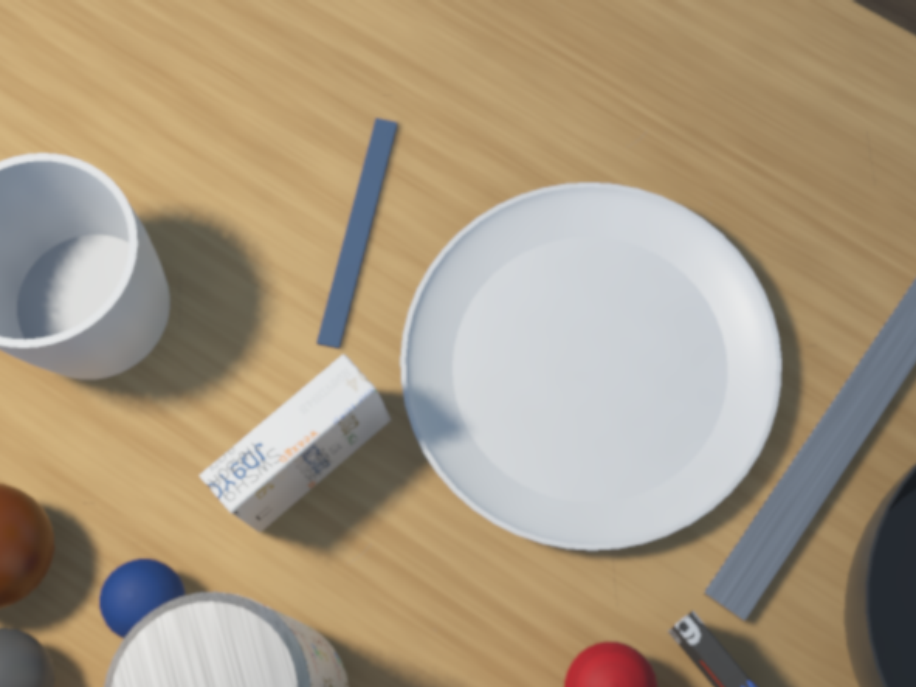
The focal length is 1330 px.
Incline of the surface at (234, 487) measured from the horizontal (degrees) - 0°
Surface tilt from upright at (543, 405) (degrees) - 90°
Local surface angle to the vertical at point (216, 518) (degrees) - 90°
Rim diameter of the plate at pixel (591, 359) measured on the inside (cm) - 16.9 cm
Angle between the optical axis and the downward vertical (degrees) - 17°
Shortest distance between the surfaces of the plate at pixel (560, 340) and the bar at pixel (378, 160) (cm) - 3.1 cm
